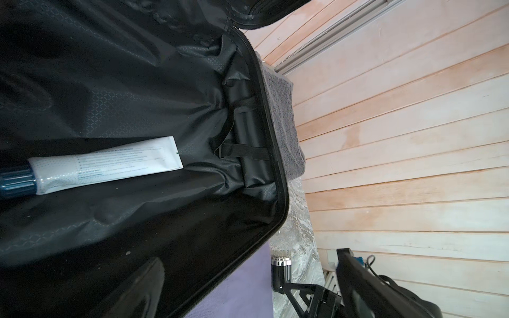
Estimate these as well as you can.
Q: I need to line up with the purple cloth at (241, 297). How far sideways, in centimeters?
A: 1.1 left
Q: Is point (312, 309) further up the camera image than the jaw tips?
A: no
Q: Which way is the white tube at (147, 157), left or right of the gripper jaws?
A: left
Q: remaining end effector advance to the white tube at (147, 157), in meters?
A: 0.150
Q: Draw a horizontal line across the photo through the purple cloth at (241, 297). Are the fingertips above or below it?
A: above
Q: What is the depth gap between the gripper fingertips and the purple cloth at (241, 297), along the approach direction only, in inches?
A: 4.7
